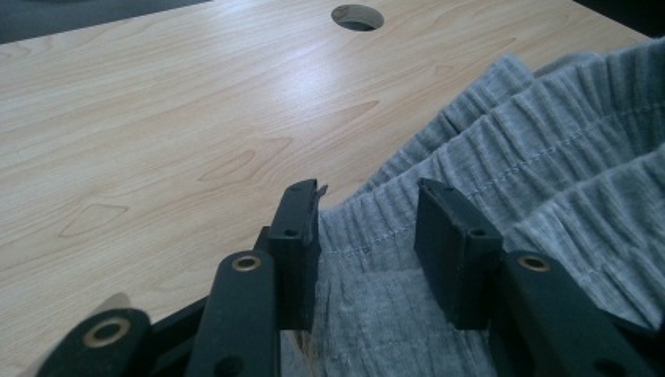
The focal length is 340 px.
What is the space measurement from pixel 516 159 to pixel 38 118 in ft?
0.876

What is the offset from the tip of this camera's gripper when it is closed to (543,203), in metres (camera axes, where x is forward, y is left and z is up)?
(0.015, -0.070, 0.002)

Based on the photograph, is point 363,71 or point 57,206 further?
point 363,71

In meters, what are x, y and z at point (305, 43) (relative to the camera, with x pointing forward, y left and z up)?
(0.281, 0.024, 0.120)

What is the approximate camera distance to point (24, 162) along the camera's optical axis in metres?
0.187

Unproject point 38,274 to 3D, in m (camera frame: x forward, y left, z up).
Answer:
(0.153, 0.133, -0.039)

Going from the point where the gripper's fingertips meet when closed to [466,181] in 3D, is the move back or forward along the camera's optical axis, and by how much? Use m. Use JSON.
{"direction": "forward", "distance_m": 0.034}

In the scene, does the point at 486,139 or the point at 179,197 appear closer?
the point at 486,139

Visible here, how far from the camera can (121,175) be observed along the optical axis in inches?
7.42

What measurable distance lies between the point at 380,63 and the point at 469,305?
0.769 feet

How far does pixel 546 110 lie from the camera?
138 mm

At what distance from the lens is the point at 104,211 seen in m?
0.174

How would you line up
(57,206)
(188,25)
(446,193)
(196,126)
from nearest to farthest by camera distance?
(446,193), (57,206), (196,126), (188,25)

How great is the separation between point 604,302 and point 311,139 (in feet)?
0.539

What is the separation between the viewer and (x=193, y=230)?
0.172 metres

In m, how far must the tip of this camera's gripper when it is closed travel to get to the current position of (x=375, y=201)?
0.032

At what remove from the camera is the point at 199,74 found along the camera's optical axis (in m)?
0.246

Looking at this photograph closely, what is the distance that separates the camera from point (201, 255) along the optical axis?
0.540 feet

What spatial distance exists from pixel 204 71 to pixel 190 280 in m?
0.160

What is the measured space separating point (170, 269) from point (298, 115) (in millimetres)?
124

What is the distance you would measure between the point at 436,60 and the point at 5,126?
0.991 ft

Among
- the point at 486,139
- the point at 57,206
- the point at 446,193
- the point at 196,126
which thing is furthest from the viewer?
the point at 196,126

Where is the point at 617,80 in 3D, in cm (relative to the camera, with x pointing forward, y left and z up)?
(12.0, -10.1, 3.8)

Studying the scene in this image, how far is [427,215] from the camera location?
0.097 m

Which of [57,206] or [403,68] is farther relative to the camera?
[403,68]

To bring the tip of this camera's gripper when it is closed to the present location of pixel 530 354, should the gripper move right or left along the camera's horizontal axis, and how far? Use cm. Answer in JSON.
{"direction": "right", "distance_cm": 2.3}

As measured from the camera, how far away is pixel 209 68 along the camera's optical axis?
25.1cm
